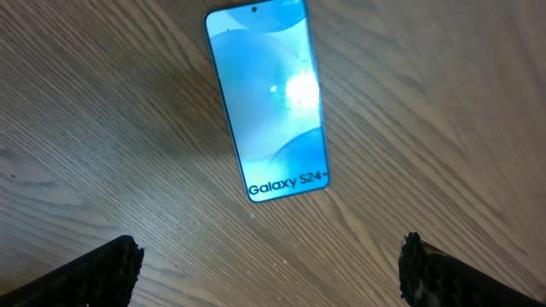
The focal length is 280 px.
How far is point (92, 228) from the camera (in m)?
0.244
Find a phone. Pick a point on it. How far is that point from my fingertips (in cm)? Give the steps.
Where the fingertips would meet: pixel (271, 252), depth ≈ 9.5 cm
Phone: pixel (258, 32), depth ≈ 19.7 cm
Ahead = object depth − fingertip depth = 19.7 − 9.5 = 10.2 cm
Right of the fingertips ≈ -1.0 cm
Down from the fingertips ≈ -12.0 cm
Straight-line distance = √(ahead² + right² + down²) = √(10.2² + (-1.0)² + (-12.0)²) = 15.8 cm
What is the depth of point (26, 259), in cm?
24.6
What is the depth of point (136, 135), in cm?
22.2
